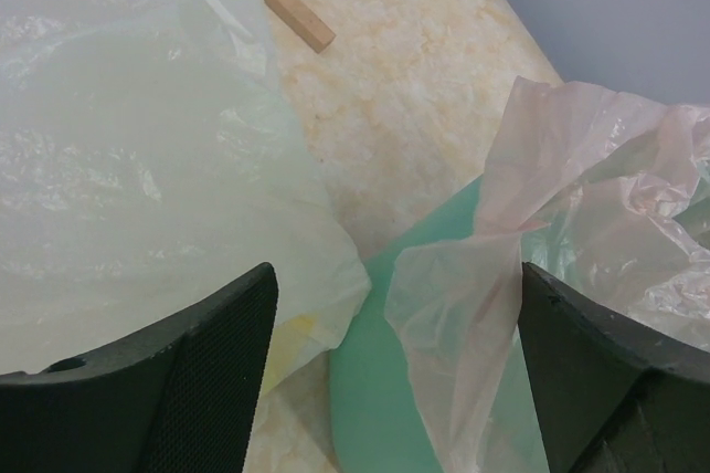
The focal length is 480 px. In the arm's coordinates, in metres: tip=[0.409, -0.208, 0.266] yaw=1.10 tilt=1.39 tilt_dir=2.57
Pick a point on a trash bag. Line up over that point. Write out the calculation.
Trash bag: at (629, 199)
Spot straight below the gripper: (225, 383)
Gap right in the image ≈ 0.074 m
Gap up in the image ≈ 0.030 m
Image right, in the arm's axes = (cos(yaw), sin(yaw)) = (cos(1.10), sin(1.10)) = (0.454, 0.891)
Image up, in the arm's axes = (-sin(yaw), cos(yaw)) = (-0.891, 0.454)
Move = gap right × image right + gap up × image up = 0.074 × (0.454, 0.891) + 0.030 × (-0.891, 0.454) = (0.007, 0.080) m
New position = tip + move = (0.409, -0.208) + (0.007, 0.080) = (0.416, -0.128) m
Distance to move = √(0.007² + 0.080²) = 0.080 m
Lined up to begin with (within 0.02 m)? 0.080 ≥ 0.02, so no
